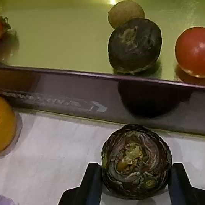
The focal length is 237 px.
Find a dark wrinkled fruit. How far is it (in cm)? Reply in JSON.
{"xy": [136, 160], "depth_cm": 10.8}
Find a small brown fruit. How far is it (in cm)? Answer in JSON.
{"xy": [125, 13], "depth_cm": 15.3}
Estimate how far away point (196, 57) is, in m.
0.129
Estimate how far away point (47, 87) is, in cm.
11.5
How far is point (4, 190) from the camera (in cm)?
13.3
